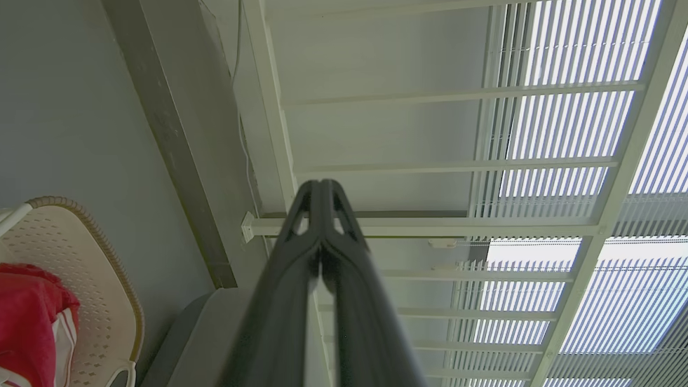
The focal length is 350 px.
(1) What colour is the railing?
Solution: Pale white or cream
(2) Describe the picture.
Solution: A tilted view shows a gripper in front of a pale railing, with slatted blinds over bright windows on the right and a light basket holding red and white fabric at the lower left.
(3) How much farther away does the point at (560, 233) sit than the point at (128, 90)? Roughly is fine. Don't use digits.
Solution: thirty-two centimetres
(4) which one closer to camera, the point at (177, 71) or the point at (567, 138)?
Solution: the point at (177, 71)
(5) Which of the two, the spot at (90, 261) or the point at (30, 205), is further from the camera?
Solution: the spot at (90, 261)
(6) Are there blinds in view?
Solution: Yes, there are slatted blinds on the right.
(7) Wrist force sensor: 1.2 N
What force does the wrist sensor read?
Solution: The wrist force sensor reads 1.2 N.
